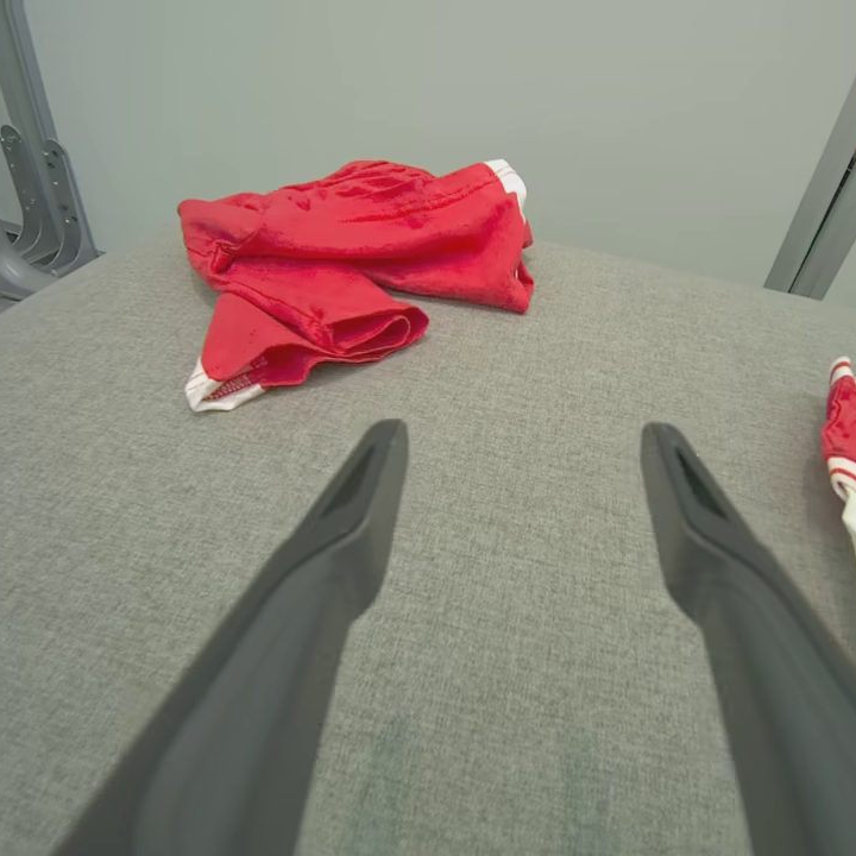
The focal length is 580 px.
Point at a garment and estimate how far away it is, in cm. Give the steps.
Location: (297, 247)
Opposite edges: (217, 302), (529, 231)
Apparent span = √((529 − 217)² + (302 − 231)²) = 320 px
Real span ≈ 16.3 cm
Distance from the camera = focal length × real span / apparent span = 580 × 16.3 / 320 = 29.5 cm
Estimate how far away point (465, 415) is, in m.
0.246
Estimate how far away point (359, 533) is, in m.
0.079
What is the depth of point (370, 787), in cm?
14.4
